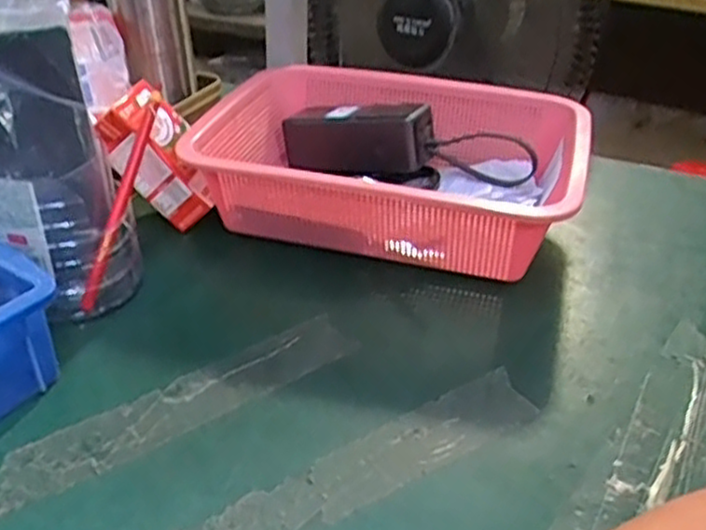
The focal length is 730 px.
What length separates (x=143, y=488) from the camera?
38.9 cm

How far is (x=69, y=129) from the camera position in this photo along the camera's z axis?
487mm

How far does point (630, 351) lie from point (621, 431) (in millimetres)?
71

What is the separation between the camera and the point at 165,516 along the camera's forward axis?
376 mm

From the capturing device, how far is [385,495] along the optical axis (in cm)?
38.9

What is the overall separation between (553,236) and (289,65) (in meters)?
0.279

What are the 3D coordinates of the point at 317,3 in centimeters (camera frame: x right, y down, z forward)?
(-4.5, -33.1, 92.9)

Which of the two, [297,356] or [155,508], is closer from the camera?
[155,508]

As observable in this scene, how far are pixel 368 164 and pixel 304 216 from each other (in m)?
0.107

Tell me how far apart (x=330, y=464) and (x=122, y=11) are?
45.3cm

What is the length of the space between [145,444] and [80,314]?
0.133 meters

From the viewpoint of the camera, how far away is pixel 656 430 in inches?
16.94

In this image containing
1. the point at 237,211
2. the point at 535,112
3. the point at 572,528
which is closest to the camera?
the point at 572,528

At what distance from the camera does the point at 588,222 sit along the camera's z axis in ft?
2.032

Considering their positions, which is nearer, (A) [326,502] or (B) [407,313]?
(A) [326,502]

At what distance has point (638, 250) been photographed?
58.6 centimetres

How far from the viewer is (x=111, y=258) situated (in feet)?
1.701

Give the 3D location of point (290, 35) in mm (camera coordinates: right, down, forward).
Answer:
(-58, -212, 681)

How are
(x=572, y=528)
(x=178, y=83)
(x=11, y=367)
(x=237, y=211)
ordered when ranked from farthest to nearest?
(x=178, y=83) > (x=237, y=211) > (x=11, y=367) > (x=572, y=528)

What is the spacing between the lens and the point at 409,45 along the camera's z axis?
798mm

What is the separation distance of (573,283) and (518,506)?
0.698ft

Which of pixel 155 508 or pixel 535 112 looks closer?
pixel 155 508

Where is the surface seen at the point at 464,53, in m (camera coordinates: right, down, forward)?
(0.120, -0.227, 0.791)
